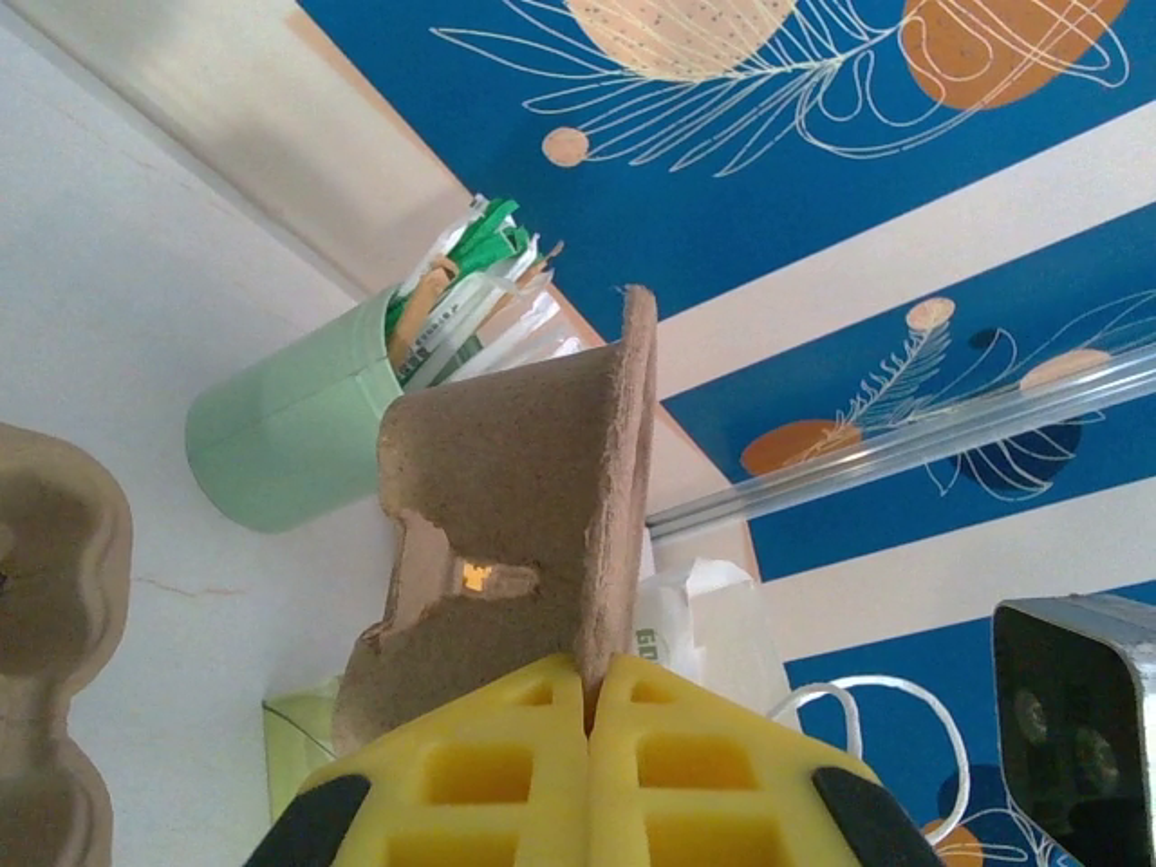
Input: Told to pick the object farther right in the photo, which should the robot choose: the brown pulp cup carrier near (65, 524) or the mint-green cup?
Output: the mint-green cup
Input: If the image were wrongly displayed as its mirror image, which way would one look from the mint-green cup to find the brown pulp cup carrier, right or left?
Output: right
